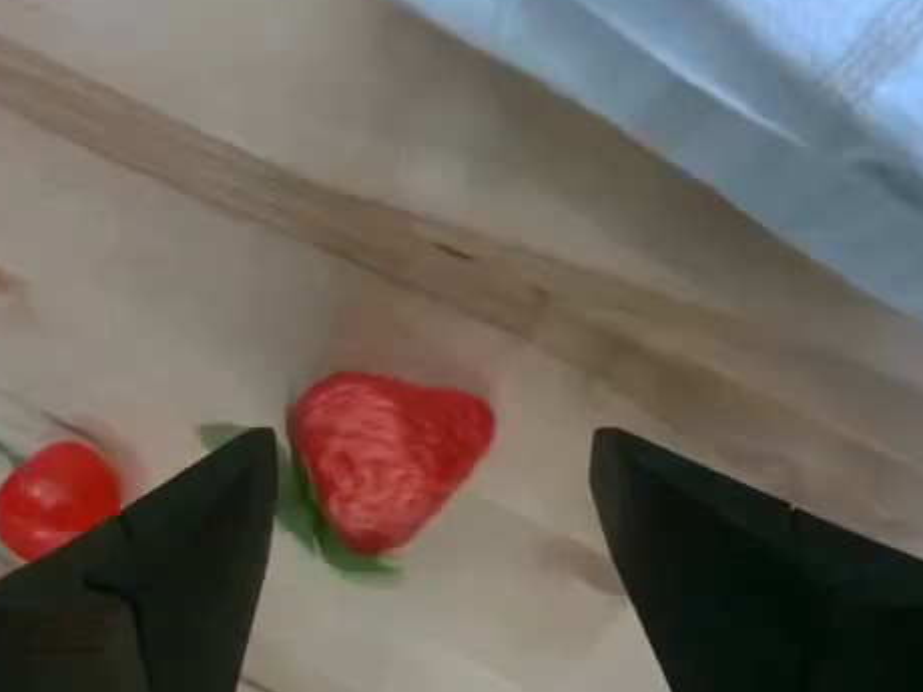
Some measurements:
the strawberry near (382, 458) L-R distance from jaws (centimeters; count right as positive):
-1.2
